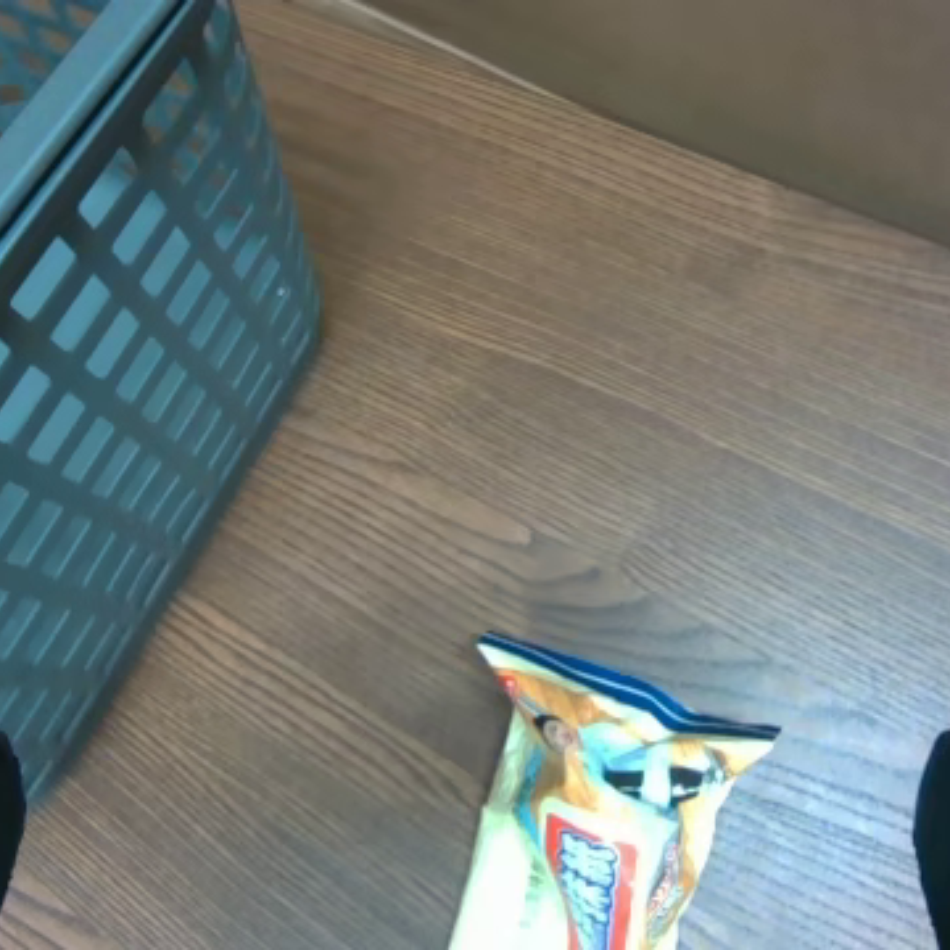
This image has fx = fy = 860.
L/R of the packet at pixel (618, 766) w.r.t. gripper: Right
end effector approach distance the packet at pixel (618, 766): 19.4 centimetres
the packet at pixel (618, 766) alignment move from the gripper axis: 6.9 centimetres right and 19.1 centimetres down
